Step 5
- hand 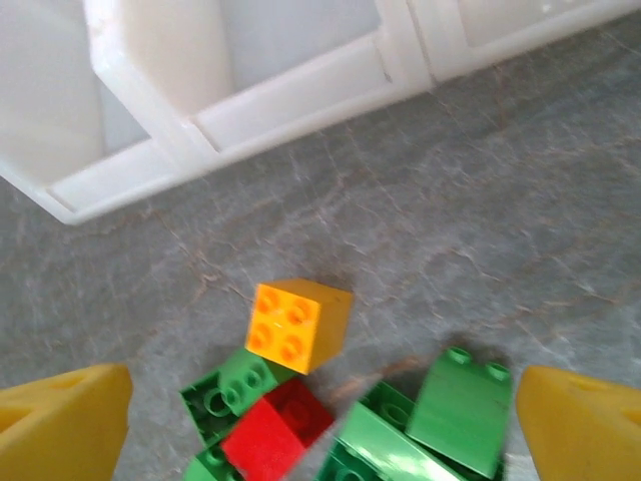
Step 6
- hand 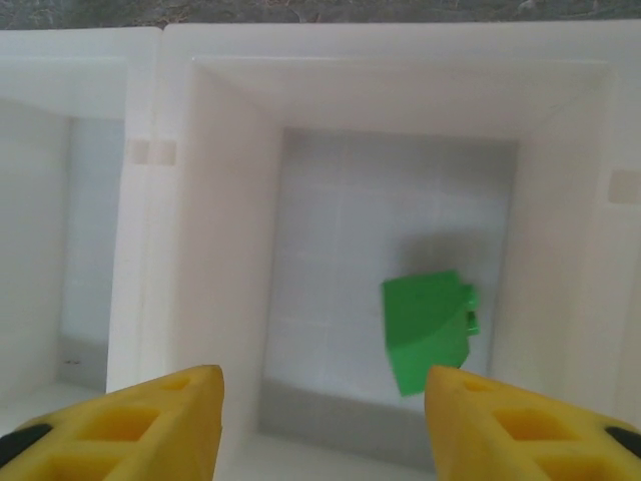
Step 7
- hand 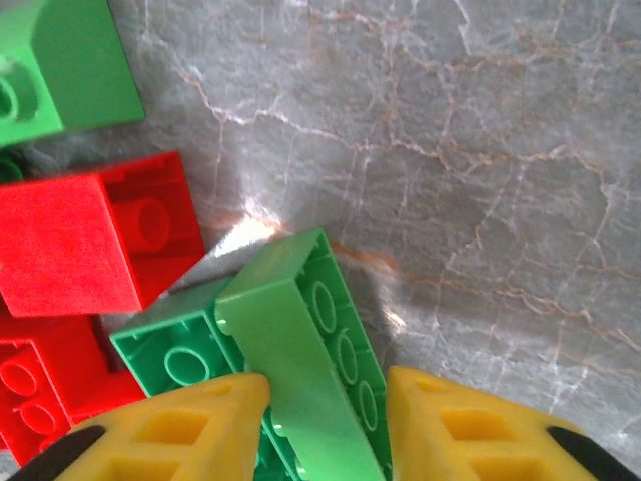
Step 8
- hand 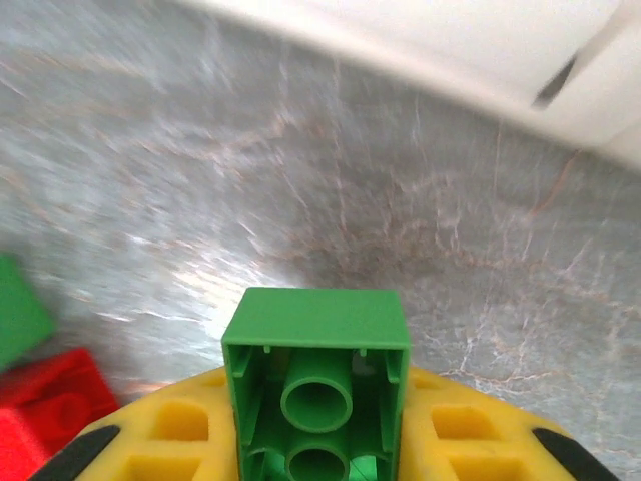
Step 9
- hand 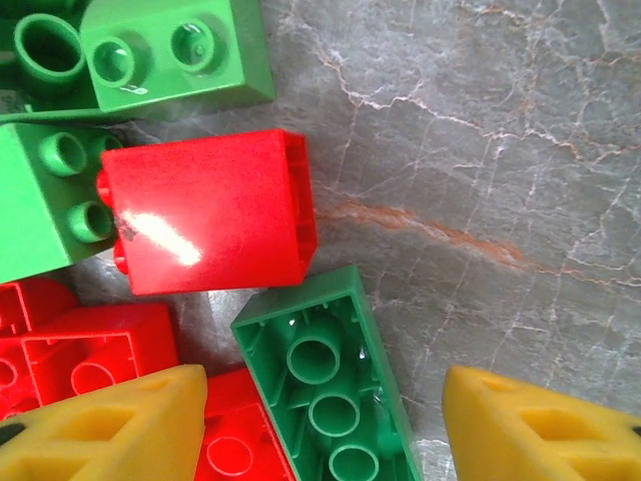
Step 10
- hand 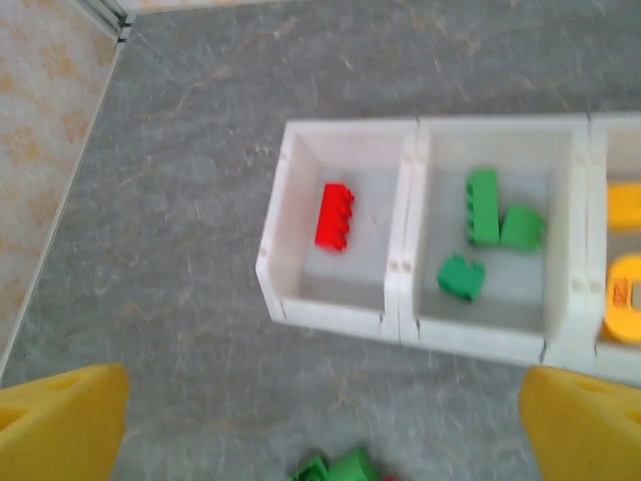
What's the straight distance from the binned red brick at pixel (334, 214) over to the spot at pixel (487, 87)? 8.0 inches
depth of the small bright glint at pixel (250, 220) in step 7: 4.3 inches
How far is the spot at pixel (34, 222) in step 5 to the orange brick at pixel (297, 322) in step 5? 11.1 inches
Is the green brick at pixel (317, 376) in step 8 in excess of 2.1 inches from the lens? Yes
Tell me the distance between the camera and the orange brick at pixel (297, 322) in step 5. 6.5 inches
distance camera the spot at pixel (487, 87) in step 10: 15.5 inches
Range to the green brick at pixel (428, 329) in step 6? 5.4 inches
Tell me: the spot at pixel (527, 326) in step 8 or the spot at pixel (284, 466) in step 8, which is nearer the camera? The spot at pixel (284, 466) in step 8
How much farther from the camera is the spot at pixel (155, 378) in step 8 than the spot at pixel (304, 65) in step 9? 1.6 inches
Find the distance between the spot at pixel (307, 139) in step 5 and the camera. 8.3 inches
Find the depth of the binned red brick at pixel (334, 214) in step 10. 14.6 inches
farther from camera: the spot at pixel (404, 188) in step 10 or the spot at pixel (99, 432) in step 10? The spot at pixel (404, 188) in step 10
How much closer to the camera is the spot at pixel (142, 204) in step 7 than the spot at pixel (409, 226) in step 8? 1.0 inches
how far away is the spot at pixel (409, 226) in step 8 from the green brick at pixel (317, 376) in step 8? 2.3 inches
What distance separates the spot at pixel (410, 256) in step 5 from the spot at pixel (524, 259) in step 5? 1.9 inches
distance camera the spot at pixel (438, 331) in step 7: 4.4 inches
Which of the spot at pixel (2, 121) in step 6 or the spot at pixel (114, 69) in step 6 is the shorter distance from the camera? The spot at pixel (114, 69) in step 6
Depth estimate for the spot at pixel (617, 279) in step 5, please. 5.9 inches
